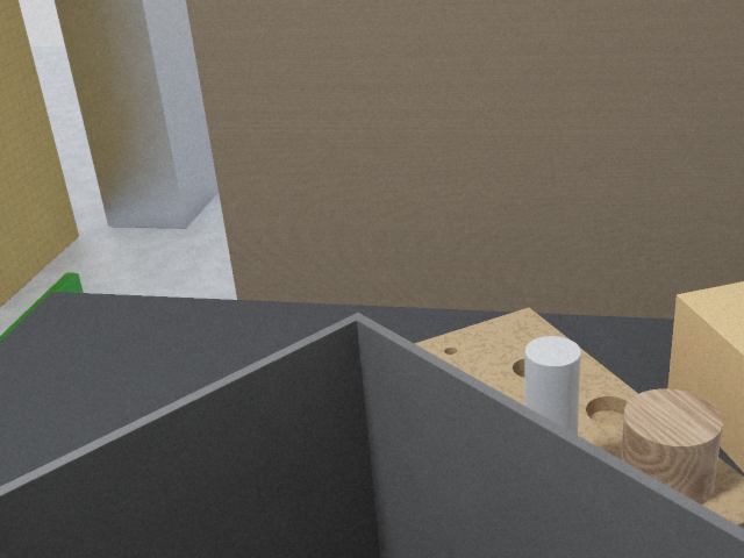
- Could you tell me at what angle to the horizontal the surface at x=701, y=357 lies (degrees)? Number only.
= 90
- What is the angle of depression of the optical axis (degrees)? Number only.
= 29
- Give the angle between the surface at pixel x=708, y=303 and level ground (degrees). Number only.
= 0
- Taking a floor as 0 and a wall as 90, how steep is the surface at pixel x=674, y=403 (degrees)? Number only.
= 0
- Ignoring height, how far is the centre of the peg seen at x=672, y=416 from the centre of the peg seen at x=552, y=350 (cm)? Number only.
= 4.5
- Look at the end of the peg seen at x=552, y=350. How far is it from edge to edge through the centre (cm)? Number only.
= 1.9
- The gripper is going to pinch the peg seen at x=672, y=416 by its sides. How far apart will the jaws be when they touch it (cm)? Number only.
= 3.4
